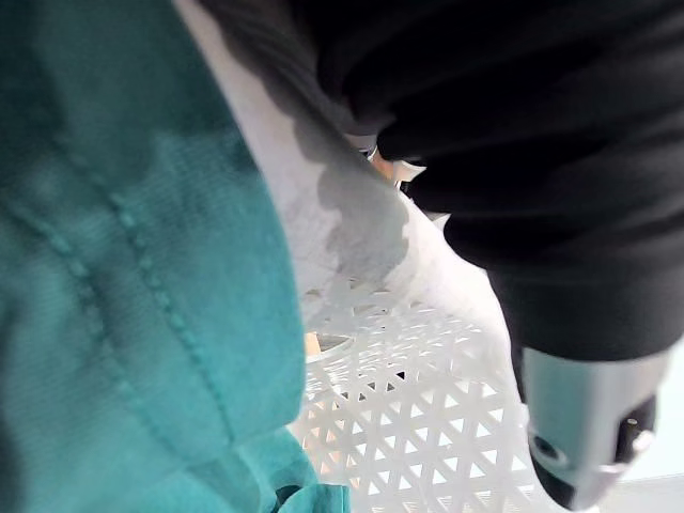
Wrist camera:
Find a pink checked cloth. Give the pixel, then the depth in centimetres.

not in this picture

